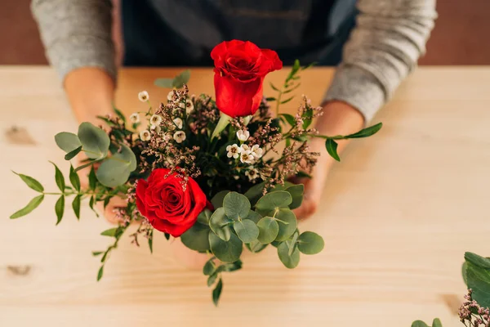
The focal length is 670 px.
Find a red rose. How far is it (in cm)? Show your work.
Pixel: (241, 75)
Endpoints: (232, 116), (249, 42)
Size in the image = √((249 − 232)² + (116 − 42)²) = 76 px
Real size ≈ 7.1 cm
Distance = focal length × real size / size in the image = 670 × 7.1 / 76 = 62.6 cm
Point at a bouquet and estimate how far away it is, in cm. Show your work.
Pixel: (203, 164)
Endpoints: (11, 217), (380, 125)
Size in the image = √((380 − 11)² + (217 − 125)²) = 380 px
Real size ≈ 39.4 cm
Distance = focal length × real size / size in the image = 670 × 39.4 / 380 = 69.5 cm
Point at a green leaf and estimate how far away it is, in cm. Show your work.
Pixel: (117, 167)
Endpoints: (101, 183), (133, 153)
Size in the image = √((133 − 101)² + (183 − 153)²) = 44 px
Real size ≈ 4.6 cm
Distance = focal length × real size / size in the image = 670 × 4.6 / 44 = 70.0 cm
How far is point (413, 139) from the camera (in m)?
1.00
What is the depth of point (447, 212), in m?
0.93
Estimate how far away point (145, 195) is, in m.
0.64
